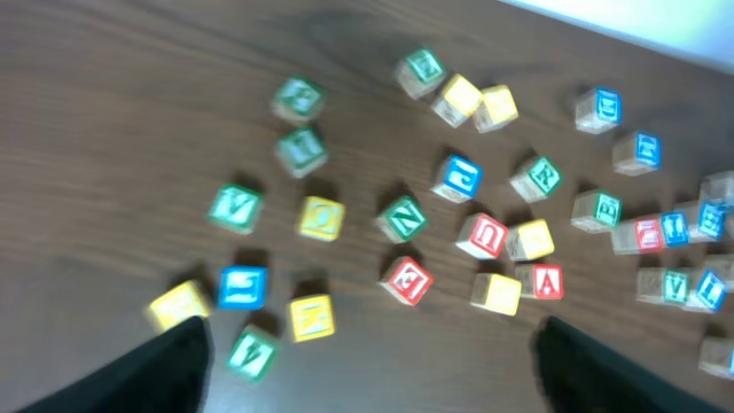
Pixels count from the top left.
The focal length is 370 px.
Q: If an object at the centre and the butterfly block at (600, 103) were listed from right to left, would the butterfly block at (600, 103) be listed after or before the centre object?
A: before
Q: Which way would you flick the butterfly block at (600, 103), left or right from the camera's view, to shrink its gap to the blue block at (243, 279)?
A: left
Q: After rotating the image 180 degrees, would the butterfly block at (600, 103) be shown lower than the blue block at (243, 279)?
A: yes
